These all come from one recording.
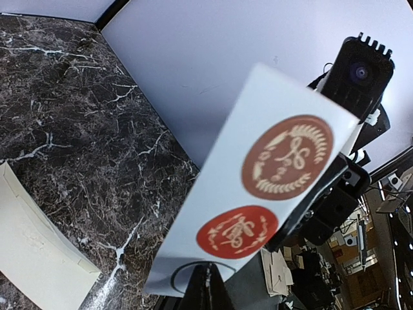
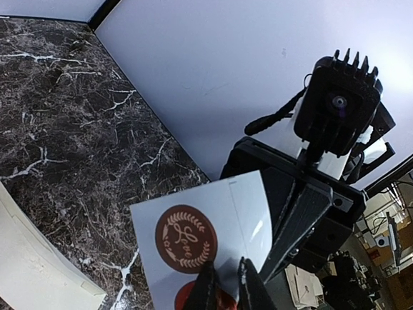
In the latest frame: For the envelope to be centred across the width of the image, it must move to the right.
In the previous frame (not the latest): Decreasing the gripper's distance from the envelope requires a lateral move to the left.
